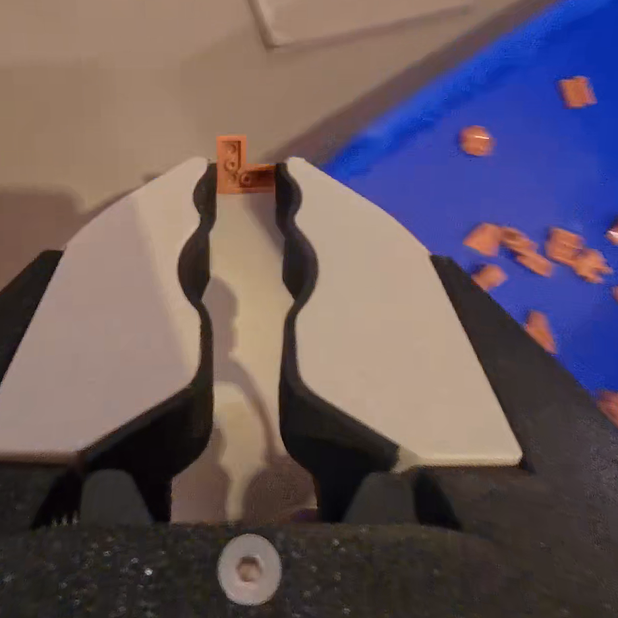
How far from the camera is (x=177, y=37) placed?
232mm

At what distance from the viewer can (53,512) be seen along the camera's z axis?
0.063 m

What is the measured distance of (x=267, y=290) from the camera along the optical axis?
0.833 ft

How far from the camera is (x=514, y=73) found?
0.290 metres

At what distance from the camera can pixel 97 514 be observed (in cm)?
6.0

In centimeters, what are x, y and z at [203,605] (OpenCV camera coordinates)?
(-1.0, 2.5, 5.3)

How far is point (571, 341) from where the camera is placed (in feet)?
1.005

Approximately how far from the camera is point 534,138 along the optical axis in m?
0.296

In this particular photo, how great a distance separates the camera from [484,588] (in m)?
0.057

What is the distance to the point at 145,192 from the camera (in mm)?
104
